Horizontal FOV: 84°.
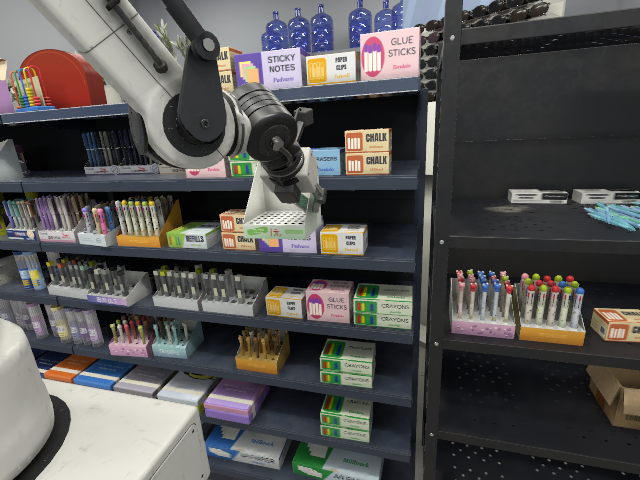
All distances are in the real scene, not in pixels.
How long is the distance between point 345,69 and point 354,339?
859 mm

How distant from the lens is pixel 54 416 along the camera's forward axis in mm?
385

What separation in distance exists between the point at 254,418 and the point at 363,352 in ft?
1.511

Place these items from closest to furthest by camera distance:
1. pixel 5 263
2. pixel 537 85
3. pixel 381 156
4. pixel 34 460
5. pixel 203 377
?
pixel 34 460, pixel 381 156, pixel 537 85, pixel 203 377, pixel 5 263

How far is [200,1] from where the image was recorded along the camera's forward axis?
14.093ft

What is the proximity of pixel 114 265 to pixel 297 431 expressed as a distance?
80.1cm

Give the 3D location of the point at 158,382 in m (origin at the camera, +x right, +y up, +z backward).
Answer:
(-0.587, -0.518, -1.289)

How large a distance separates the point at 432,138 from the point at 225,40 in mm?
3676

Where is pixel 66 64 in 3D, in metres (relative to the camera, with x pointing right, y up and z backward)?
(-0.754, 0.522, -1.054)

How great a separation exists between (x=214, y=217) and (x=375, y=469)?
103.7 centimetres

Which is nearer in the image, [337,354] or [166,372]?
[337,354]

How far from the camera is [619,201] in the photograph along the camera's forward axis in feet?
3.142

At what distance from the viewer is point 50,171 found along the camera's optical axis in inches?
56.20

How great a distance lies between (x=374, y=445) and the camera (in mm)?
1056

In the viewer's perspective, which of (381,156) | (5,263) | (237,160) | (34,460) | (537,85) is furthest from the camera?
(5,263)

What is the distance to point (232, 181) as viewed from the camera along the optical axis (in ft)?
2.971

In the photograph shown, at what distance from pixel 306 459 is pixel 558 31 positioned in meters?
1.355

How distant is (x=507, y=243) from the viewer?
74.6 cm

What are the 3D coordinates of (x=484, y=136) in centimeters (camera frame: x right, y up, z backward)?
(49.0, 30.8, -105.6)

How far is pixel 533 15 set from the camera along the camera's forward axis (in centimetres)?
132.7

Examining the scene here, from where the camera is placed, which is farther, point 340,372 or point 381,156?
point 340,372

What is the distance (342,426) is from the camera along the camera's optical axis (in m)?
1.078

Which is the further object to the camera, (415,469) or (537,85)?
(415,469)
